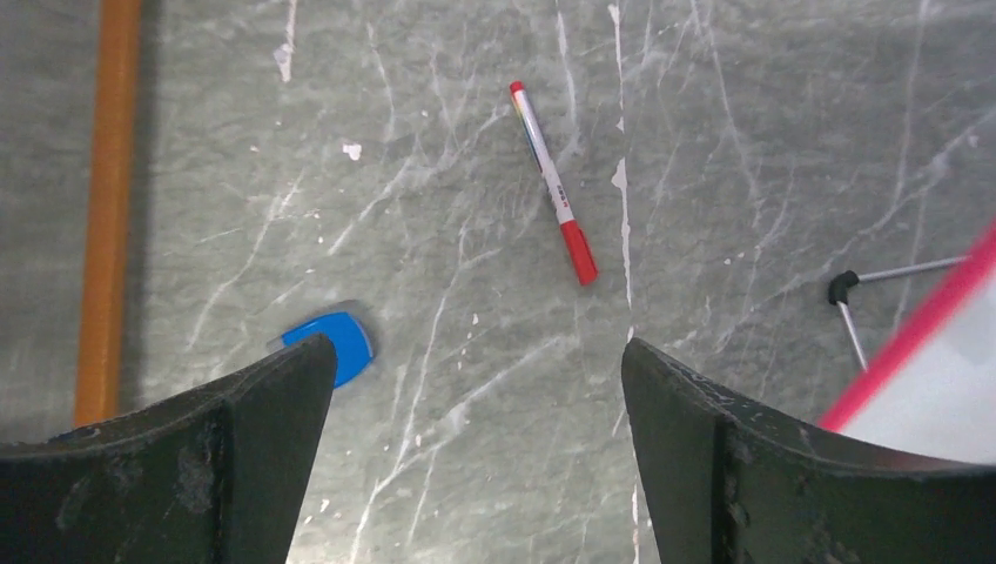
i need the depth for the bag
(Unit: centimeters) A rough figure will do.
I'd need a view that shows the bag, and this one doesn't.
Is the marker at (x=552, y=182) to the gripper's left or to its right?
right
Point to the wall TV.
I can't spot any wall TV.
